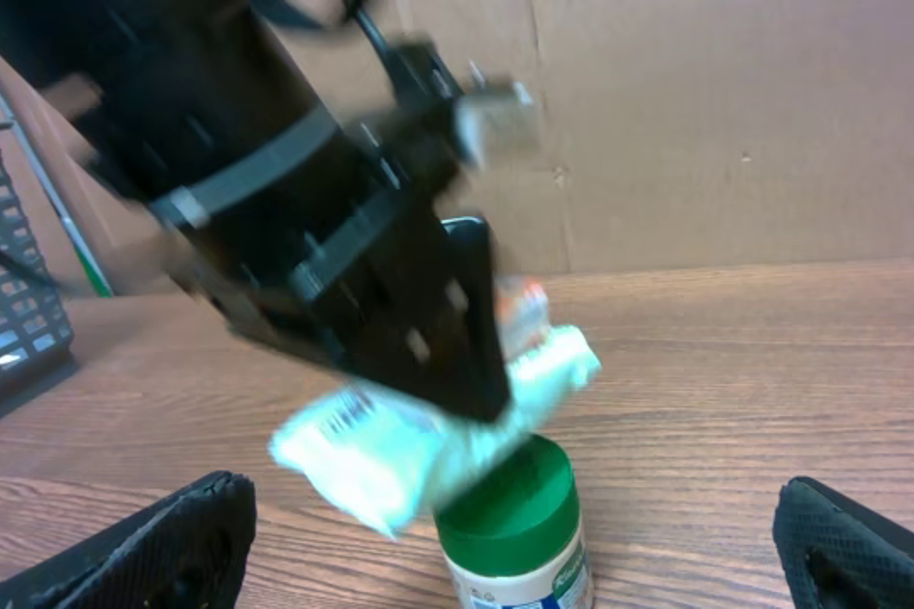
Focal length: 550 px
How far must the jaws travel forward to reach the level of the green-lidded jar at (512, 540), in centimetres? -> 8.7 centimetres
